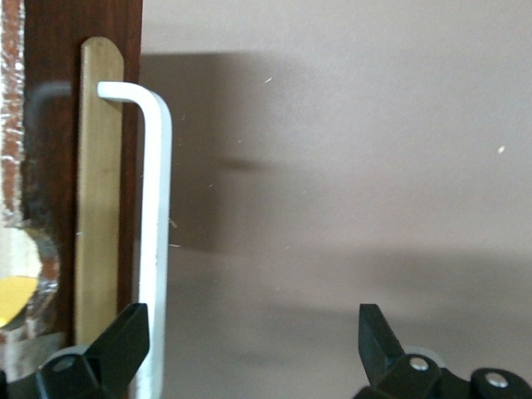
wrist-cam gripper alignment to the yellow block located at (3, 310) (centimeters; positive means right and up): (-11.8, 0.2)
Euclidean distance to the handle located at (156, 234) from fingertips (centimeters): 5.9
